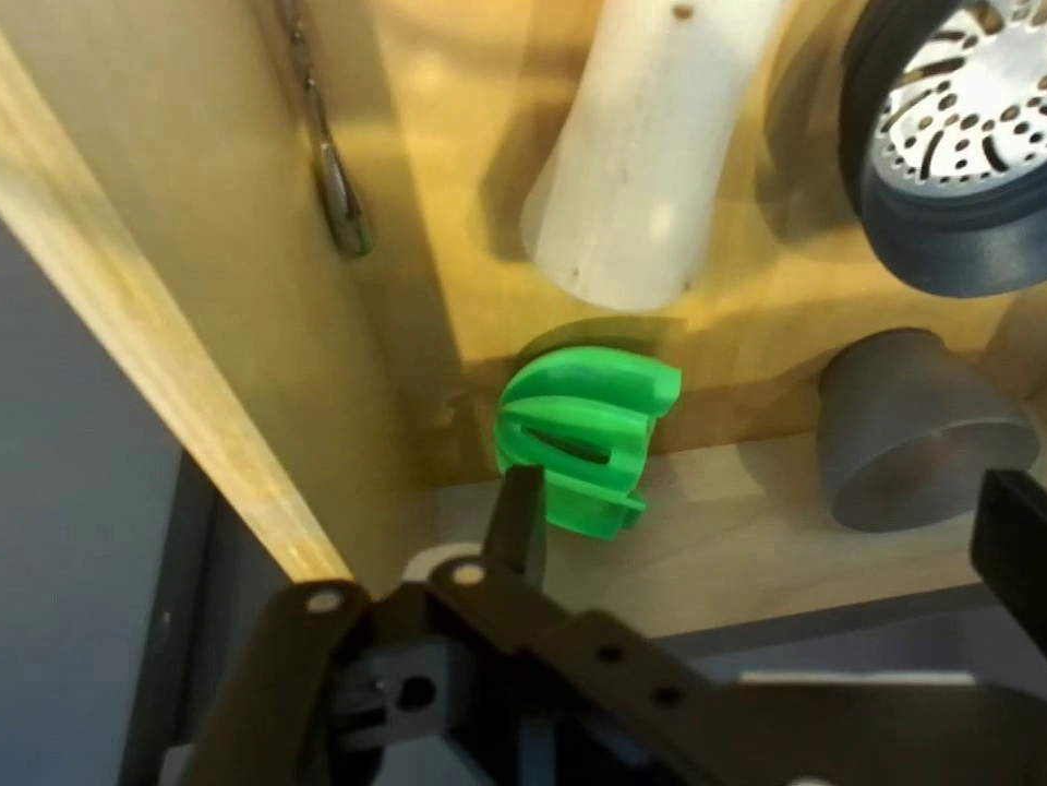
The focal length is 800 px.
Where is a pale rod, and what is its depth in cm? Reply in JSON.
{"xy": [653, 152], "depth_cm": 15.5}
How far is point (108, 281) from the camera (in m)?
0.099
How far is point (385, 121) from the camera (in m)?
0.182
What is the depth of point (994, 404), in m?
0.246
